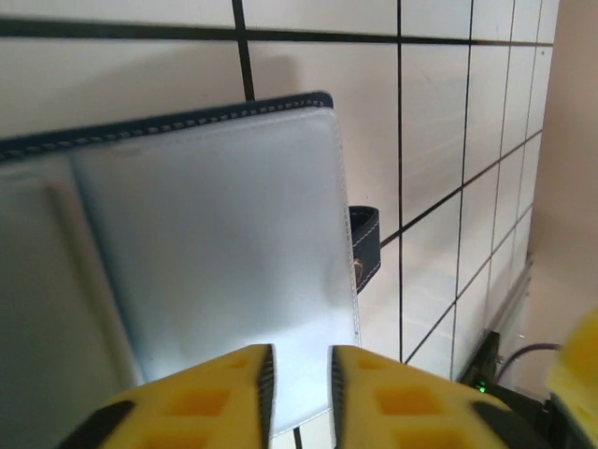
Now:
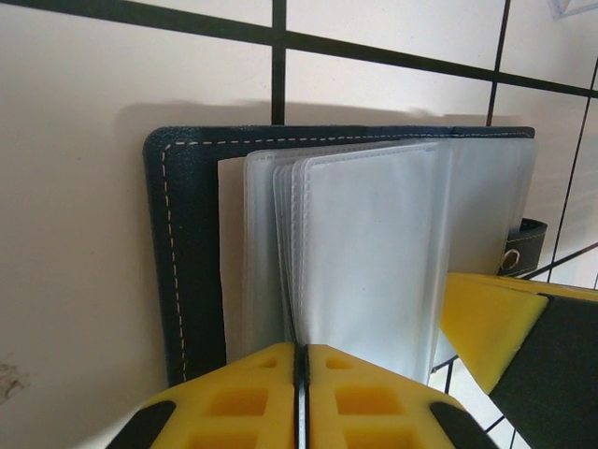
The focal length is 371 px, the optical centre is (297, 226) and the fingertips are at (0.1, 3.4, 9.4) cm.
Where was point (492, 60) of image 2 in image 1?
[228, 14]
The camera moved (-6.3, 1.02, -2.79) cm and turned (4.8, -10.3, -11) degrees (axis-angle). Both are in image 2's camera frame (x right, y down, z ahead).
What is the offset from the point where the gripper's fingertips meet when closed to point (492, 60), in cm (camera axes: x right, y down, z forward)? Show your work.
In image 1: (228, 14)
Lens distortion: small
With the camera's turn undone = (228, 14) rotated by (-4.8, 10.3, 11) degrees = (333, 52)
Disparity in x = 333 − 492 = -159 px
Pixels from centre = 333 − 297 = 36 px
Depth = (focal length × move right − pixels from centre × move ahead) ÷ disparity = (371 × (-6.3) − 36 × (-2.79)) ÷ (-159) = (-2337.3 − (-100.44)) ÷ (-159) = -2236.86 ÷ (-159) = 14.1 cm
Right of the camera = (x − centre x) × depth ÷ focal length = (492 − 297) × 14.1 ÷ 371 = 7.4 cm
Down from the camera = (y − centre y) × depth ÷ focal length = (60 − 226) × 14.1 ÷ 371 = -6.3 cm
Offset = (right, down, depth) − fingertips = (7.4, -6.3, 14.1) − (0.1, 3.4, 9.4) = (7.3, -9.7, 4.7) cm
Between the fingers? no
